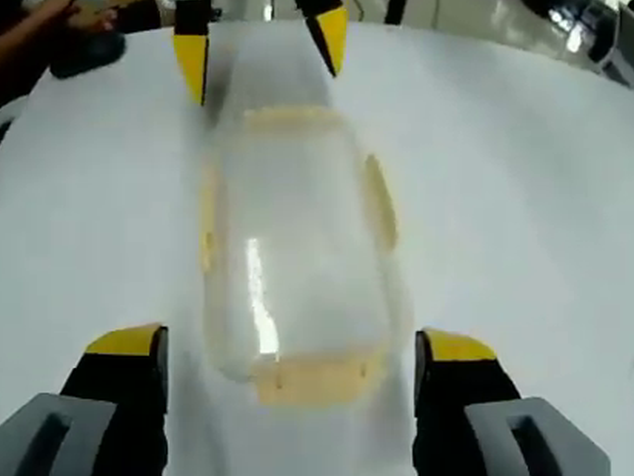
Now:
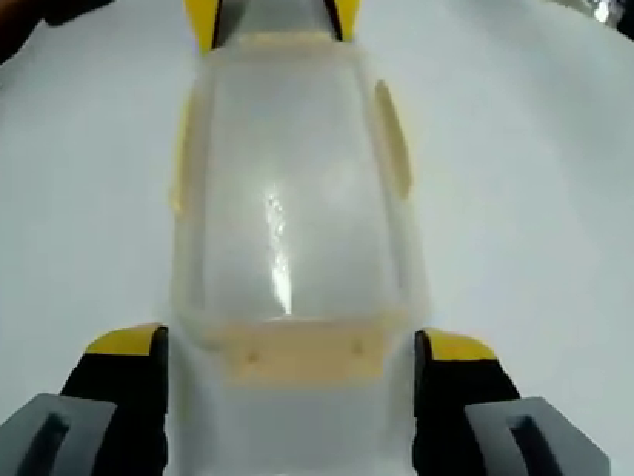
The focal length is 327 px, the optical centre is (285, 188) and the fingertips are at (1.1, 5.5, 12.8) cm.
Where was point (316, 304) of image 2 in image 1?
[322, 336]
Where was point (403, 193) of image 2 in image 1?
[391, 247]
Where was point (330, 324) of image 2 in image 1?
[335, 350]
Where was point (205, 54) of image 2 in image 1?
[197, 106]
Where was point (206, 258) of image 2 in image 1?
[229, 303]
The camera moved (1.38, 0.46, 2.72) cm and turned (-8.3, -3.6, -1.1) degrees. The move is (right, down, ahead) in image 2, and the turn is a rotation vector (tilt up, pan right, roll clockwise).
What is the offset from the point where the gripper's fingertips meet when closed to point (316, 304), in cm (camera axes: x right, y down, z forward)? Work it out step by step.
Match in image 1: (322, 336)
Lens distortion: too large to triangulate
Depth by eye ≈ 13.4 cm
Right of the camera ≈ 1.3 cm
Down from the camera ≈ 5.0 cm
Offset = (right, down, depth) − fingertips = (1.3, 5.0, 13.4) − (1.1, 5.5, 12.8) = (0.2, -0.5, 0.6) cm
Between the fingers? maybe
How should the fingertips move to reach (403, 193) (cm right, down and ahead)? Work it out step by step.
Match in image 1: (391, 247)
Lens distortion: small
Without the rotation = (391, 247) rotated by (8.3, 3.6, 1.1) degrees = (412, 202)
Parallax in x = 412 − 403 = 9 px, too small to triangulate
Depth by eye ≈ 15.8 cm
Right of the camera ≈ 6.0 cm
Down from the camera ≈ 0.3 cm
Offset = (right, down, depth) − fingertips = (6.0, 0.3, 15.8) − (1.1, 5.5, 12.8) = (4.9, -5.2, 3.0) cm
Between the fingers? no
